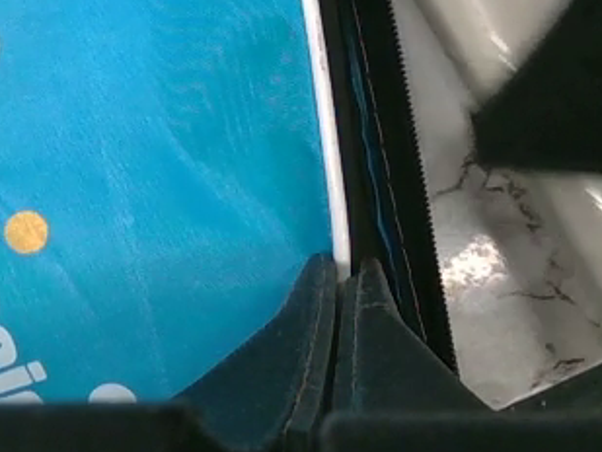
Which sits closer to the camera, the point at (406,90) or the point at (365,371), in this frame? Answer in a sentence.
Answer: Of the point at (406,90) and the point at (365,371), the lower depth value goes to the point at (365,371).
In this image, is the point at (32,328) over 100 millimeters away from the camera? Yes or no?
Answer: Yes.
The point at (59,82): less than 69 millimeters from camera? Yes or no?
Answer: No.
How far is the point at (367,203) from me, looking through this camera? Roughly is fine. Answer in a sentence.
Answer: In this image, the depth of the point at (367,203) is roughly 146 millimeters.
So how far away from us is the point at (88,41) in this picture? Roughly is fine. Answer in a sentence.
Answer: The point at (88,41) has a depth from the camera of 153 millimeters.
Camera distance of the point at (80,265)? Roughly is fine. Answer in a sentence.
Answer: The range from the camera to the point at (80,265) is 158 millimeters.
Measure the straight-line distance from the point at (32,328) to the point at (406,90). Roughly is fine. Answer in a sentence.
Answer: distance from the point at (32,328) to the point at (406,90) is roughly 96 millimeters
